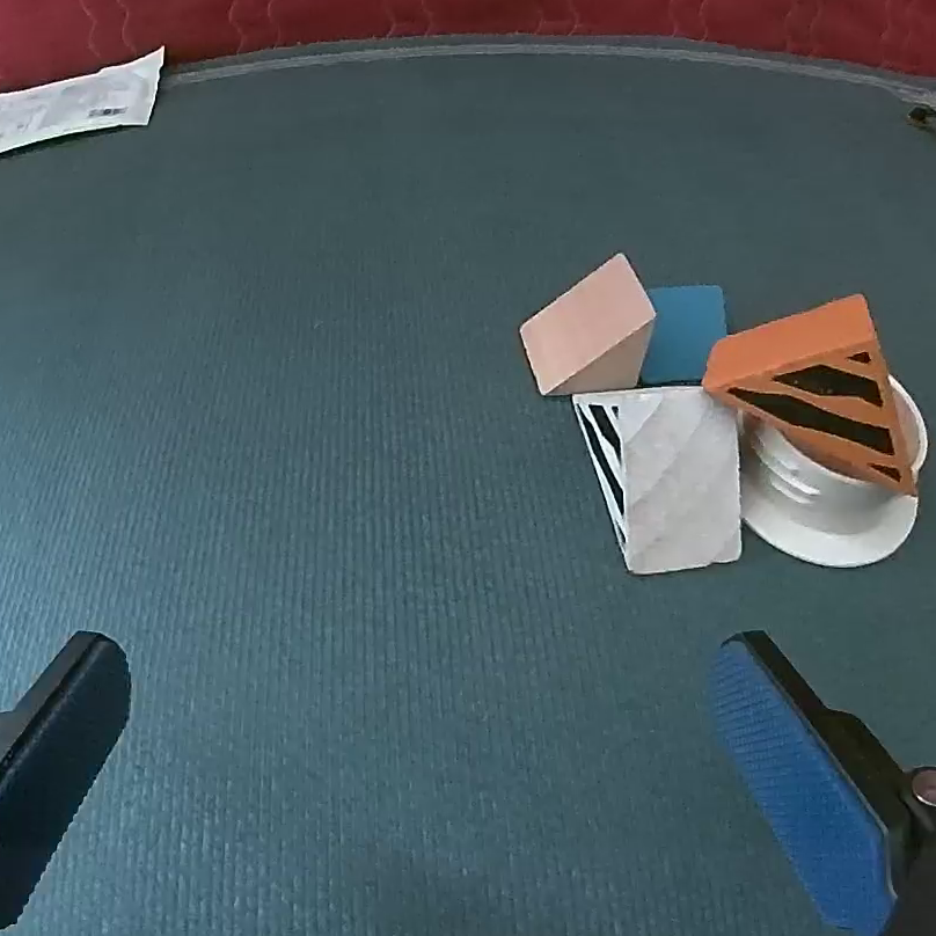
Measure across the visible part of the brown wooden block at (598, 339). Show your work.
Actual size ≈ 3.9 cm
Opposite edges: (538, 385), (650, 302)
Size in pixels = √((650 − 538)² + (385 − 302)²) = 139 px
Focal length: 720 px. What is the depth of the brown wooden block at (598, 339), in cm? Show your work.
Depth = focal length × actual size / size in pixels = 720 × 3.9 / 139 = 20.2 cm
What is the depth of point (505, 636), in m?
0.15
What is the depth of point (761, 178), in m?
0.29
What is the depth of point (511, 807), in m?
0.12
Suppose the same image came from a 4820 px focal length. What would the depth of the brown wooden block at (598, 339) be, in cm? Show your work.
Depth = focal length × actual size / size in pixels = 4820 × 3.9 / 139 = 135.2 cm
